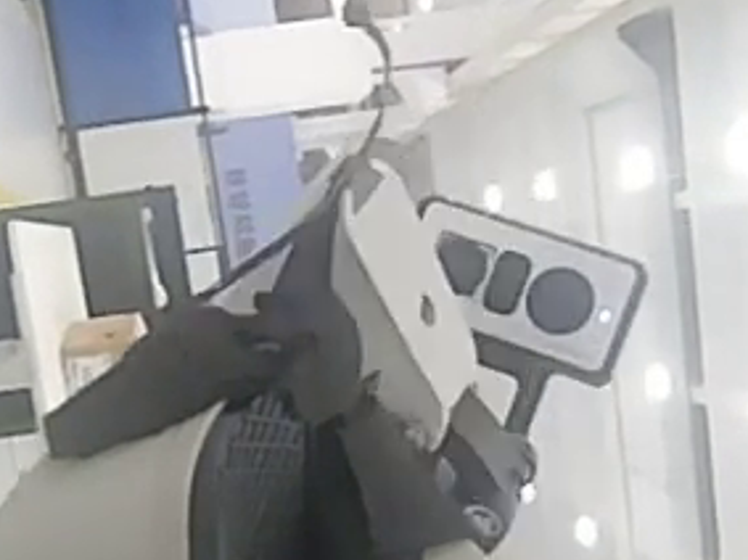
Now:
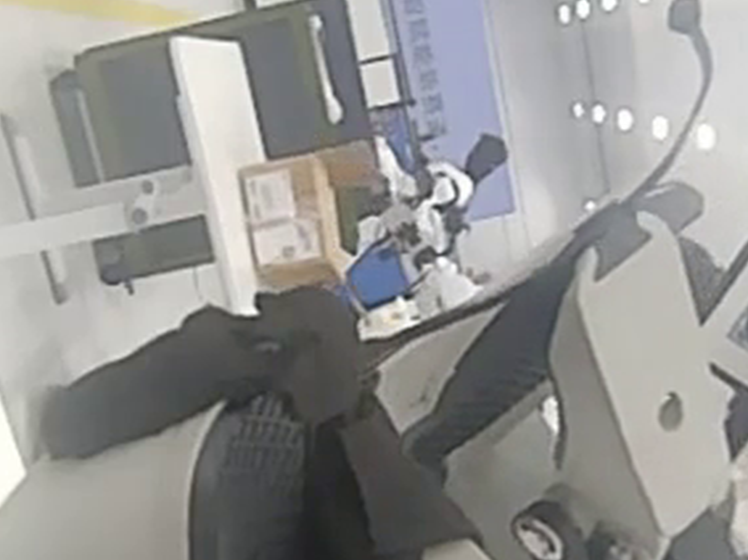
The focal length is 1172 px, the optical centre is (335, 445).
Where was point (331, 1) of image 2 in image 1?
[161, 195]
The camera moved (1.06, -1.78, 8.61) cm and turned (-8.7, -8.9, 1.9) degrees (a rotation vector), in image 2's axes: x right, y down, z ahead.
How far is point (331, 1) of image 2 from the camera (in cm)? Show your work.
Same point in image 1: (161, 195)
Lens distortion: small
With the camera's turn undone = (161, 195) rotated by (8.7, 8.9, -1.9) degrees = (330, 8)
Parallax in y = 8 - 1 = 7 px, too small to triangulate
Depth by eye ≈ 326.9 cm
